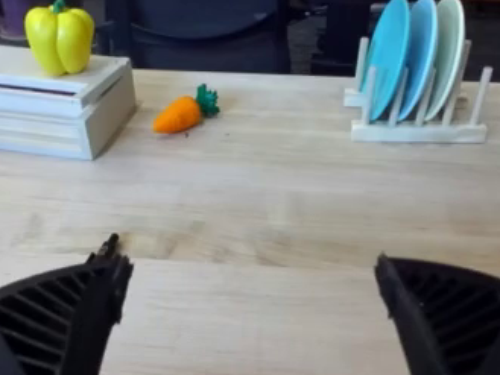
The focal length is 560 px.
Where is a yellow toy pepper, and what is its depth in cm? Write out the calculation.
Pixel: (56, 25)
Opposite edges: (32, 49), (93, 25)
Span in pixels = sqrt((93 - 32)**2 + (49 - 25)**2) = 66 px
Actual span ~ 5.7 cm
Depth = focal length * actual span / span in pixels = 560 * 5.7 / 66 = 48.4 cm
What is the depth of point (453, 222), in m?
0.441
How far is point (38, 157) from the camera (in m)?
0.513
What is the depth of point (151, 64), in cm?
145.7
